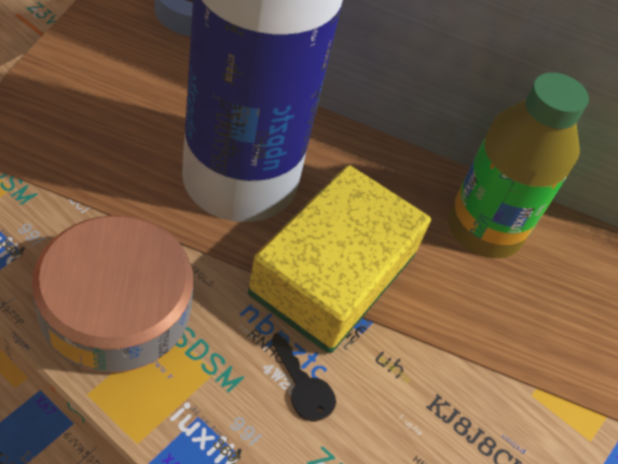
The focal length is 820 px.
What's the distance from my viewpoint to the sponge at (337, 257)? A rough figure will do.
Around 46 centimeters.
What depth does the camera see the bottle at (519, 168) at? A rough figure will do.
Somewhere near 46 centimeters.
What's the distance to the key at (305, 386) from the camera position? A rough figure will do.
45 centimeters, roughly.
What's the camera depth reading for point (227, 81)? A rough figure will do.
The camera is 42 centimeters from point (227, 81).
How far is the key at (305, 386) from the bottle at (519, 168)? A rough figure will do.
Best guess: 17 centimeters.
